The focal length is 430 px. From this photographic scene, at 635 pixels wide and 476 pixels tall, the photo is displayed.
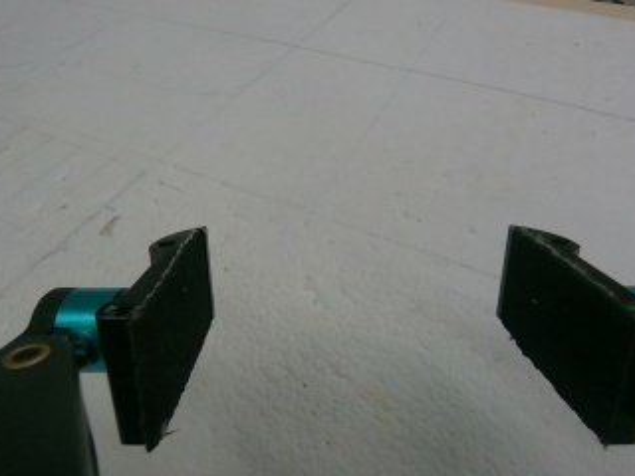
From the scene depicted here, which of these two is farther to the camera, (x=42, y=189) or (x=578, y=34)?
(x=578, y=34)

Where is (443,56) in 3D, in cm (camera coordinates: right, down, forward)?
(7.9, -11.4, 27.0)

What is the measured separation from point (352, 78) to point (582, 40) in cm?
15.7

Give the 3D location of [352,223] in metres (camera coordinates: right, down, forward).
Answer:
(0.014, -0.006, 0.178)

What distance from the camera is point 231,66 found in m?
0.262

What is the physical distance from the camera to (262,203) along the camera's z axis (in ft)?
0.611

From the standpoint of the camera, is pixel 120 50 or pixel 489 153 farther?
pixel 120 50

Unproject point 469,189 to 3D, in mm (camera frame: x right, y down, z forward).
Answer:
(66, -21, 189)

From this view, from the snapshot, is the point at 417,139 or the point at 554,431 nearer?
the point at 554,431

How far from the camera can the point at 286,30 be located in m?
0.301

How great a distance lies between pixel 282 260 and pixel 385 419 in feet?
0.224

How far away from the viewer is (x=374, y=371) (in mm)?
133

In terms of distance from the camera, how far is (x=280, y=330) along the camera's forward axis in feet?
0.471

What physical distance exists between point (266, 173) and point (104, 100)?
0.114m

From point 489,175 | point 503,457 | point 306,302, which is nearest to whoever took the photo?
point 503,457

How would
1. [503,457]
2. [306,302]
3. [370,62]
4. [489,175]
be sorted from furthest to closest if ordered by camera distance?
[370,62], [489,175], [306,302], [503,457]

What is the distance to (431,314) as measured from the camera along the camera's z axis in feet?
0.481

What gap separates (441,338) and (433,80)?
169mm

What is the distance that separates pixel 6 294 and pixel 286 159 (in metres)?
0.125

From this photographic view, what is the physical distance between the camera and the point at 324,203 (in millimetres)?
186

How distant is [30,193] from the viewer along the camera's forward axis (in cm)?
18.6

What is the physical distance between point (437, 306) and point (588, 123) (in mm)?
144

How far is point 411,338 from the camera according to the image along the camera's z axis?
0.141 metres
